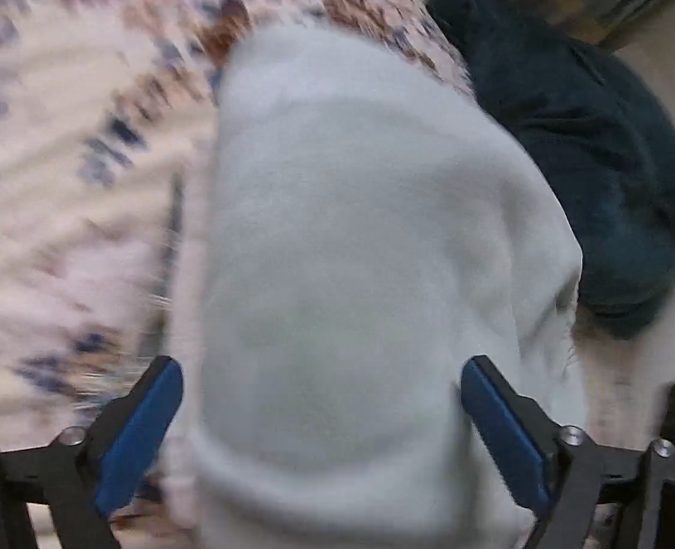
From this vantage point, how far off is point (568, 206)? 21.1 inches
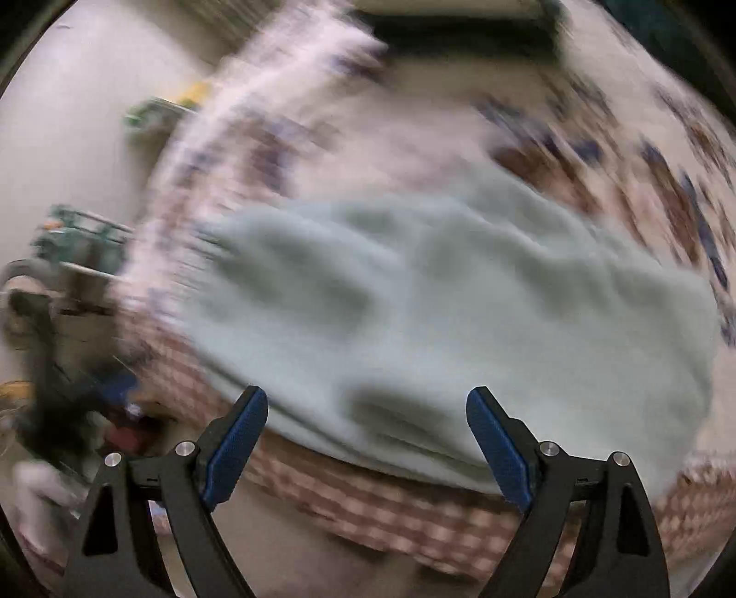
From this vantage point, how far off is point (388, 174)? 12.3 inches
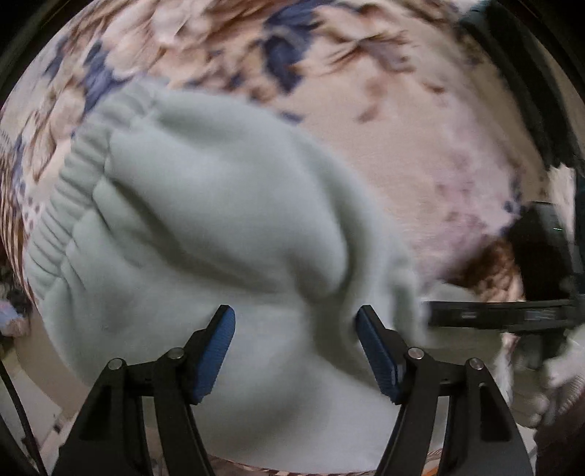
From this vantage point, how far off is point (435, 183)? 5.7 inches
